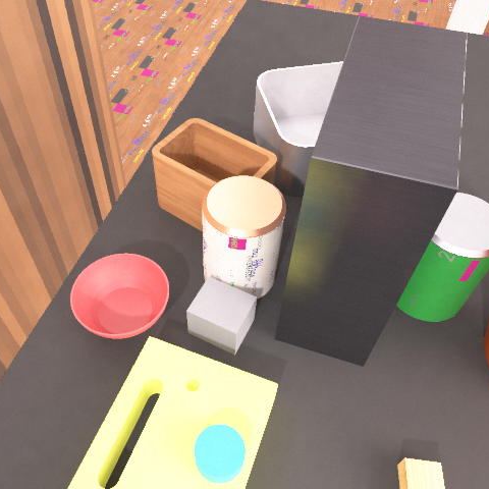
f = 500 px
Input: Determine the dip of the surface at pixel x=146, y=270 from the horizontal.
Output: 64 degrees
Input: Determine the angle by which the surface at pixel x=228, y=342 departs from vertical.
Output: 0 degrees
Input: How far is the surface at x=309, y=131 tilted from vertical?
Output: 90 degrees
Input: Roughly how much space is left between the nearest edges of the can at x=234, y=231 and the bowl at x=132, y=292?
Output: 0.041 m
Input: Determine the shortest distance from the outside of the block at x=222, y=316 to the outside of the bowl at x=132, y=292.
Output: 0.020 m
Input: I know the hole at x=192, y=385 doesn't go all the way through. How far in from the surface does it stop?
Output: 0.006 m
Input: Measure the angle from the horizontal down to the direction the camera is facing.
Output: 51 degrees
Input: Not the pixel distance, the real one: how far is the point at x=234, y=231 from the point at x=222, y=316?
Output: 0.080 m
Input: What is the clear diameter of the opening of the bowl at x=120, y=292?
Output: 0.087 m
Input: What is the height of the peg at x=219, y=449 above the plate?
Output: 0.018 m
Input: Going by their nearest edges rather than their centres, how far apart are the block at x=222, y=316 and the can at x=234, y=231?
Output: 0.004 m
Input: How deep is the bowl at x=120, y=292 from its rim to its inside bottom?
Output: 0.032 m
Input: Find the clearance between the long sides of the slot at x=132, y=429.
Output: 0.016 m
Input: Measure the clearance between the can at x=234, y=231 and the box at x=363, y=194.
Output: 0.017 m
